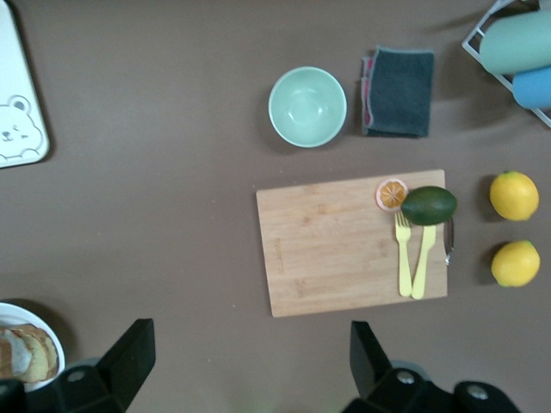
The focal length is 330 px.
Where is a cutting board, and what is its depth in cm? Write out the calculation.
Pixel: (330, 245)
Opposite edges: (349, 180), (365, 306)
Span in the image = sqrt((365 - 349)^2 + (306 - 180)^2) = 127 px
Physical span ≈ 23.9 cm
Depth = focal length * physical span / span in the image = 330 * 23.9 / 127 = 62.1 cm
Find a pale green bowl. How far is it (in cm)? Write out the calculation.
Pixel: (306, 103)
Opposite edges: (279, 135), (335, 79)
Span in the image = sqrt((335 - 279)^2 + (135 - 79)^2) = 79 px
Physical span ≈ 12.0 cm
Depth = focal length * physical span / span in the image = 330 * 12.0 / 79 = 50.1 cm
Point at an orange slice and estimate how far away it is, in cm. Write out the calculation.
Pixel: (391, 193)
Opposite edges: (382, 209), (398, 179)
Span in the image = sqrt((398 - 382)^2 + (209 - 179)^2) = 34 px
Physical span ≈ 5.9 cm
Depth = focal length * physical span / span in the image = 330 * 5.9 / 34 = 57.3 cm
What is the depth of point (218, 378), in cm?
65.6
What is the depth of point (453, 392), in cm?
10.0
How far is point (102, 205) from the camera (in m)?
0.591
